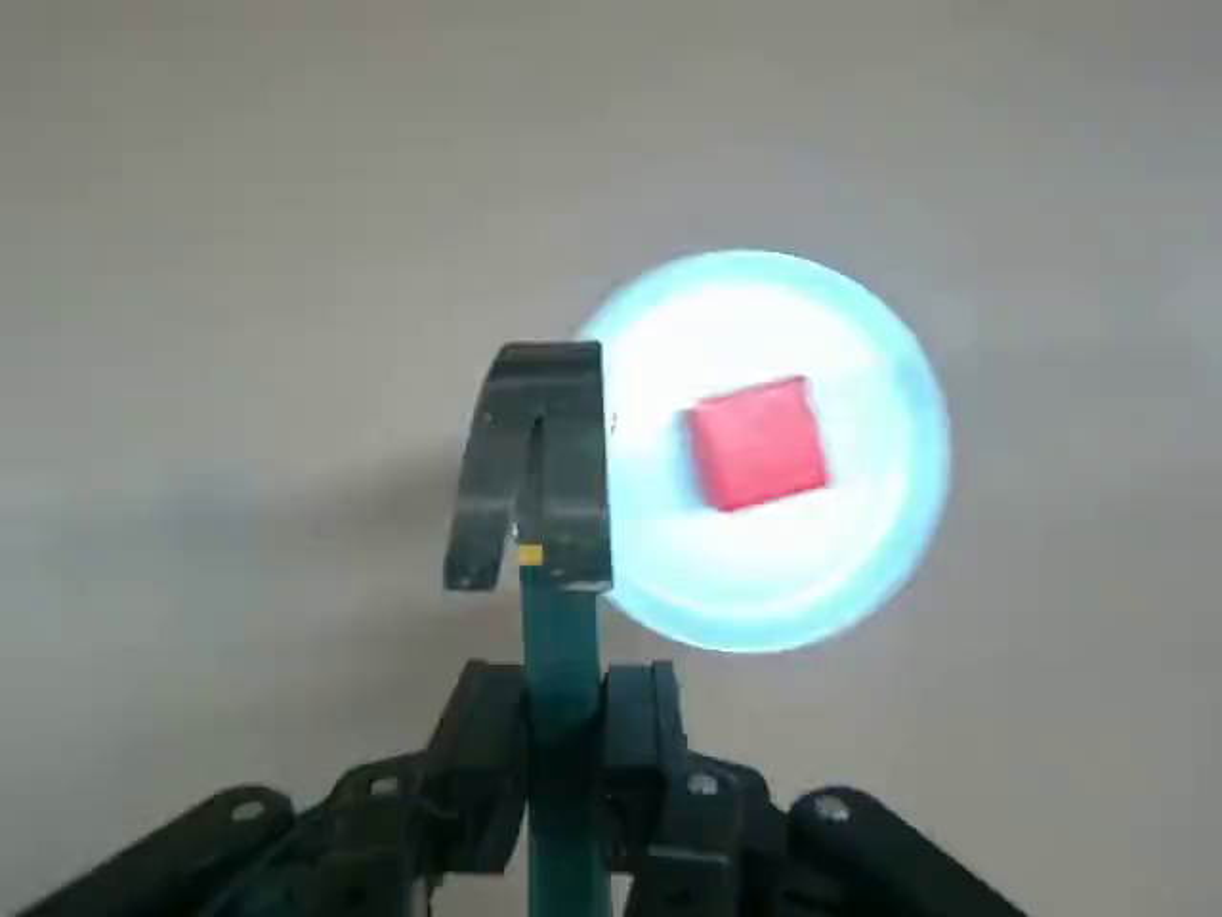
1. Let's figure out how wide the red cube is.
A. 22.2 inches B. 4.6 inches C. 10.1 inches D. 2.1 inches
D. 2.1 inches
